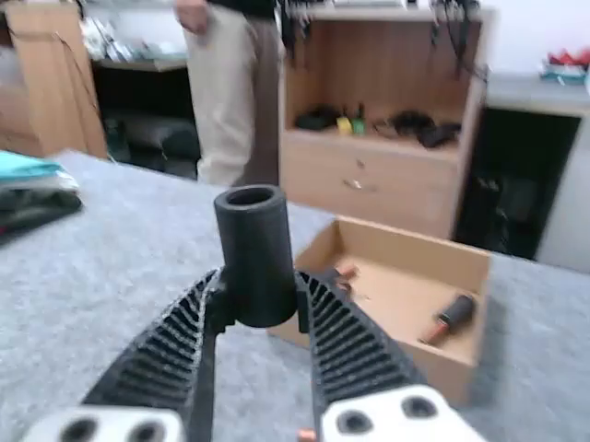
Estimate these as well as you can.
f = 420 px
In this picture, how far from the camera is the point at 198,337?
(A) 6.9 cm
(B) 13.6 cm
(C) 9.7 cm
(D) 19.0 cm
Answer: C
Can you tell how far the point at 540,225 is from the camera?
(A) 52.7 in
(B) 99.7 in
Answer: A
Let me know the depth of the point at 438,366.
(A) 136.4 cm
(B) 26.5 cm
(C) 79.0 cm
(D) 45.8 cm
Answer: B
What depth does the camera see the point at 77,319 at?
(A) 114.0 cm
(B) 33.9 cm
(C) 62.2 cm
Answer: B
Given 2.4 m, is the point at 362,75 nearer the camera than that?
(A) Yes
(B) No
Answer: A
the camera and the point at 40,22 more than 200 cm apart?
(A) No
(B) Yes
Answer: A
